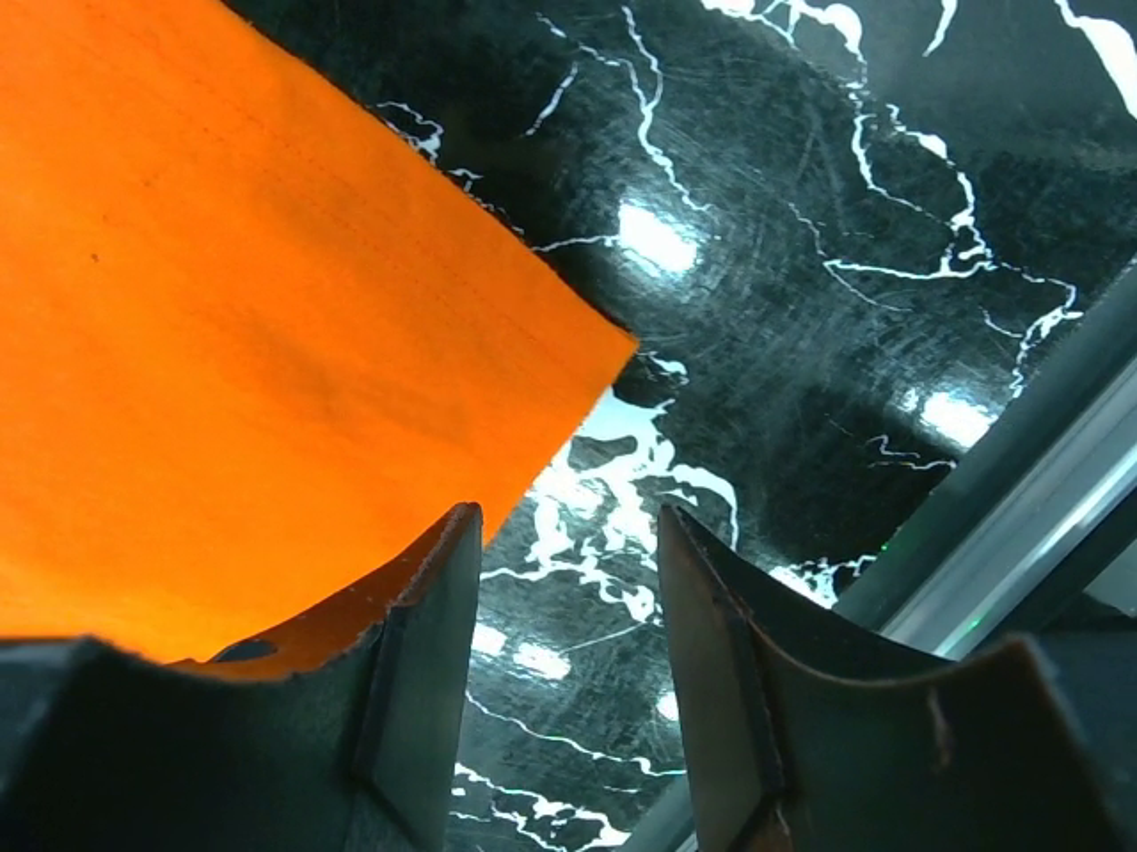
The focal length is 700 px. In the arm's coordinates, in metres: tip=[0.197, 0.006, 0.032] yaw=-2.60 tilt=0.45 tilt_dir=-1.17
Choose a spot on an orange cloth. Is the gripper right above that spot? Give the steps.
Orange cloth: at (278, 347)
Going straight down, the gripper lands at: (561, 466)
Error right in the picture ≈ -0.061 m
Error up in the picture ≈ 0.034 m
Picture right, in the arm's axes = (cos(yaw), sin(yaw)) = (cos(-2.60), sin(-2.60)) = (-0.857, -0.516)
Picture up, in the arm's axes = (-sin(yaw), cos(yaw)) = (0.516, -0.857)
Move = error right × picture right + error up × picture up = -0.061 × (-0.857, -0.516) + 0.034 × (0.516, -0.857) = (0.070, 0.002) m
Goal = tip + move = (0.197, 0.006) + (0.070, 0.002) = (0.267, 0.008) m
Length of the move = √(0.070² + 0.002²) = 0.070 m
Lined up (within 0.02 m)? 0.070 ≥ 0.02, so no
